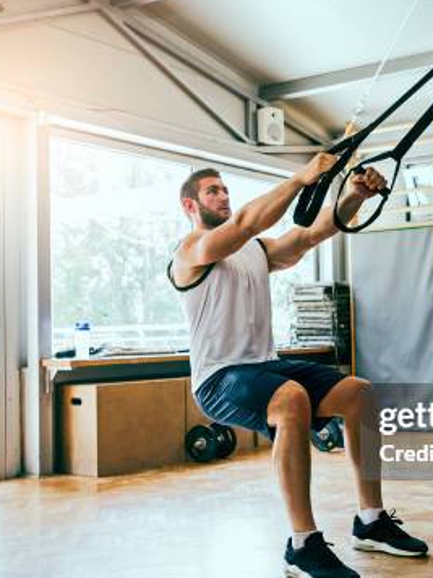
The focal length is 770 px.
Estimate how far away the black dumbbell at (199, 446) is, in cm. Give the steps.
Edge pixels: (201, 424), (201, 463)
Actual span ≈ 25.7 cm
Apparent span = 463 - 424 = 39 px
Distance = focal length × actual span / apparent span = 770 × 25.7 / 39 = 507.4 cm
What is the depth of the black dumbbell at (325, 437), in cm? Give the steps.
Edge pixels: (327, 418), (327, 452)
Actual span ≈ 23.9 cm
Apparent span = 452 - 418 = 34 px
Distance = focal length × actual span / apparent span = 770 × 23.9 / 34 = 541.3 cm
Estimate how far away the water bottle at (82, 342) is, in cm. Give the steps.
Edge pixels: (81, 321), (82, 358)
Actual span ≈ 23.5 cm
Apparent span = √((82 - 81)² + (358 - 321)²) = 37 px
Distance = focal length × actual span / apparent span = 770 × 23.5 / 37 = 489.1 cm
